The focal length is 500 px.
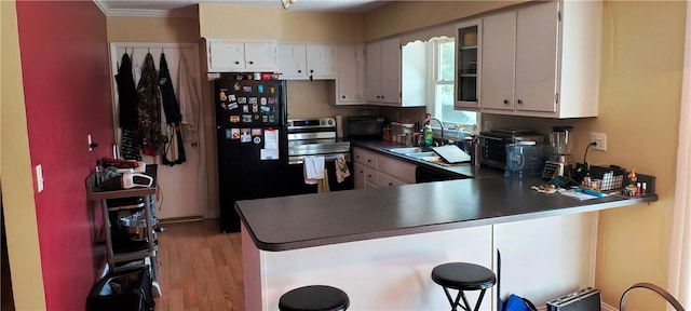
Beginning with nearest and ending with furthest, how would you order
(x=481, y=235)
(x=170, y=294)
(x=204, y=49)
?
(x=481, y=235), (x=170, y=294), (x=204, y=49)

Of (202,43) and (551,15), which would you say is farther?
(202,43)

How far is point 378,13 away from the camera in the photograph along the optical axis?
17.8ft

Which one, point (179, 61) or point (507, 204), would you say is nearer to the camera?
point (507, 204)

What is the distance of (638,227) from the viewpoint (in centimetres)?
283

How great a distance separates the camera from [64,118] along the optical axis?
9.12 feet

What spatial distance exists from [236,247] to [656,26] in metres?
3.72

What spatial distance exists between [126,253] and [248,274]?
139 cm

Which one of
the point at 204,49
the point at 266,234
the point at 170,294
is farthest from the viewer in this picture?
the point at 204,49

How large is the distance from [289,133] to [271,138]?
0.56m

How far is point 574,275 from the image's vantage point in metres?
3.02

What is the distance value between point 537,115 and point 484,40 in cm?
75

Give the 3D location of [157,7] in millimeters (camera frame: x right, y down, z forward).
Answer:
(-1895, -1494, 5039)

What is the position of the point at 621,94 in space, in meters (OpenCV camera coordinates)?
(1.59, -0.35, 2.89)

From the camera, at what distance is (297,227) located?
2207 mm

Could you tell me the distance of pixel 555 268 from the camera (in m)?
2.93

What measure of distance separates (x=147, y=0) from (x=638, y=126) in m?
4.21

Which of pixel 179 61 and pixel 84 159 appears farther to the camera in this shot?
pixel 179 61

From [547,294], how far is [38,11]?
310 cm

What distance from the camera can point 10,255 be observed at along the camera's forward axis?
6.66 ft

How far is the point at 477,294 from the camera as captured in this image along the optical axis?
2.59 m

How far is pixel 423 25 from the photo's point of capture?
4477 millimetres

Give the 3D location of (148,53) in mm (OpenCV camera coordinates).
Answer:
(-2090, -1082, 5312)
